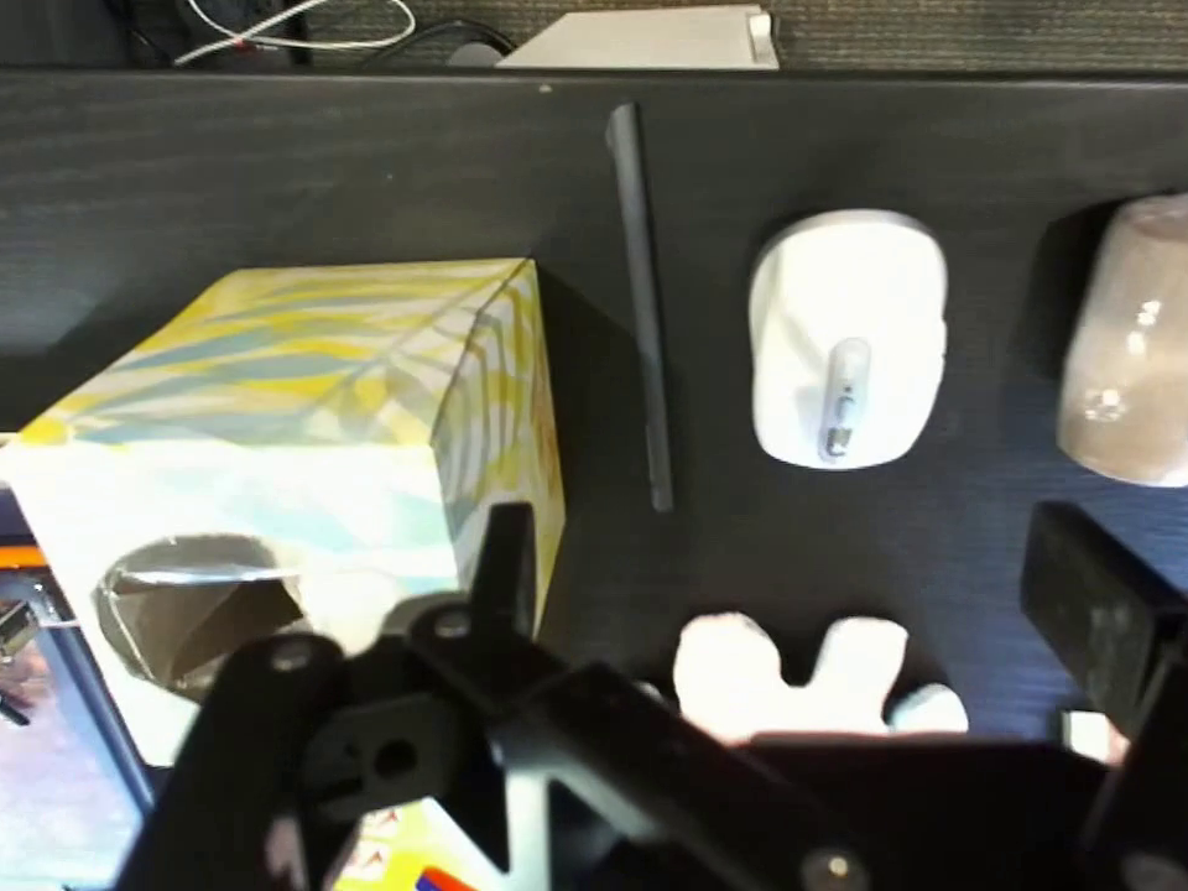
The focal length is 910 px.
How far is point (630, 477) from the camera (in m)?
0.355
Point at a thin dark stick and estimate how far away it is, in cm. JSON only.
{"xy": [641, 311], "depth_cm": 31.3}
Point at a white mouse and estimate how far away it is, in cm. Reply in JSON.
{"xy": [895, 297], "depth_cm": 27.3}
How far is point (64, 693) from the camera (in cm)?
38.4
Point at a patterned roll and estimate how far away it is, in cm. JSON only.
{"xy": [1173, 340], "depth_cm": 26.0}
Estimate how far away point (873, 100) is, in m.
0.276
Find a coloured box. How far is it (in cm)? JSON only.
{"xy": [313, 353], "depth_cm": 25.0}
